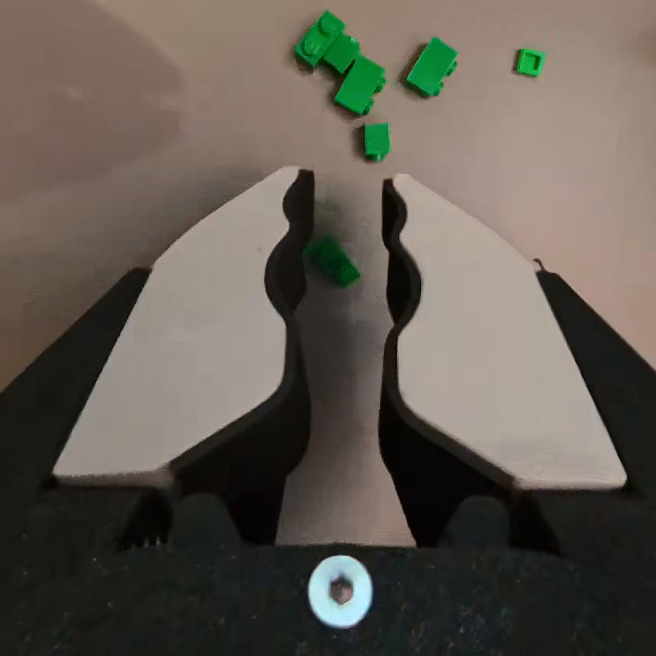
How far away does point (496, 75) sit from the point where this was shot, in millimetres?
It's 161 millimetres away.
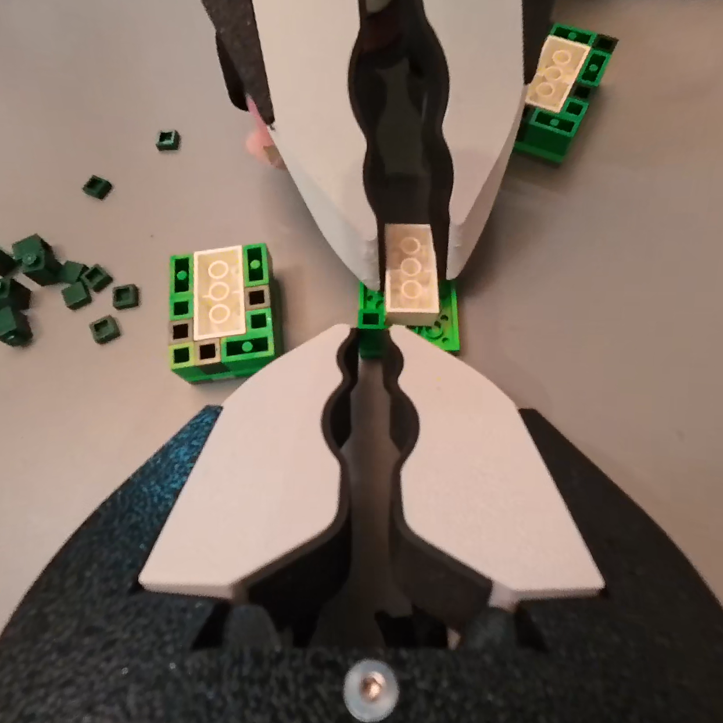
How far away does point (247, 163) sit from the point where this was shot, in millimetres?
It's 188 millimetres away.
